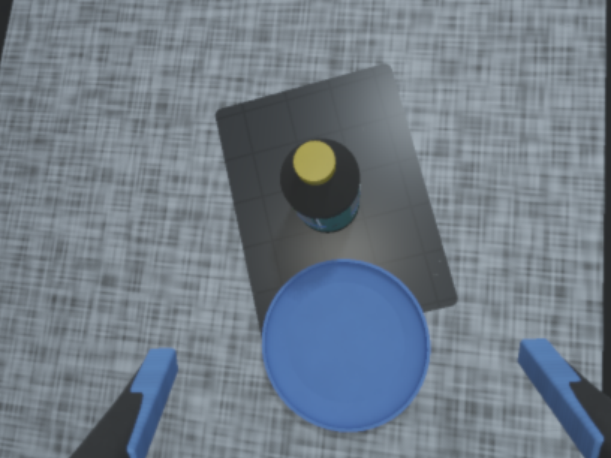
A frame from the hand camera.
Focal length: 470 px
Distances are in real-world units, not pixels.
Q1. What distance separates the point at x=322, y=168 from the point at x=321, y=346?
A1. 21.5 centimeters

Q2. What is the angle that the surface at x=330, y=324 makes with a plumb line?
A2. 90°

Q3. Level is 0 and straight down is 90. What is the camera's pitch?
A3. 80°

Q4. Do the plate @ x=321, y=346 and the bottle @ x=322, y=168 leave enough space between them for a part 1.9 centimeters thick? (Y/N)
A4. Y

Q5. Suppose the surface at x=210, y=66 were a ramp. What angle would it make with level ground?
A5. 0°

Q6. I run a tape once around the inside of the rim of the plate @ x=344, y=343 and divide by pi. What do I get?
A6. 15.8 centimeters

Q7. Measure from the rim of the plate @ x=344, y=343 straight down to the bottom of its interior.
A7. 1.5 centimeters

